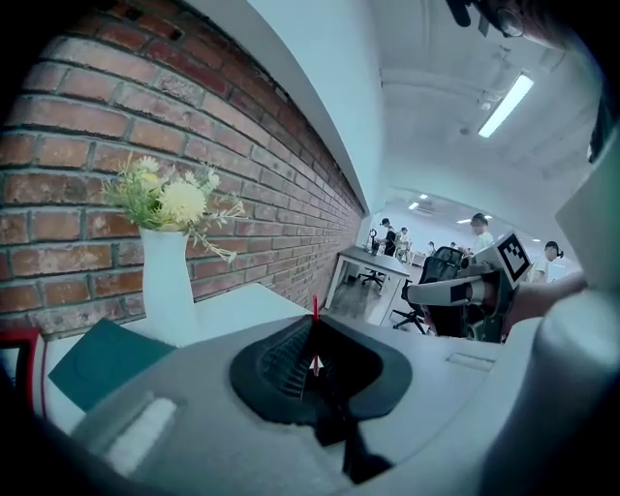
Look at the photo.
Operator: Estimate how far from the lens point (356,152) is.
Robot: About 81.9 cm.
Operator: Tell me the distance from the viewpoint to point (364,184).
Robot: It's roughly 129.4 cm from the lens.
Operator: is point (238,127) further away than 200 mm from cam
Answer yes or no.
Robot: Yes.
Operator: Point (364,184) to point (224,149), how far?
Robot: I'd say 128.0 cm.
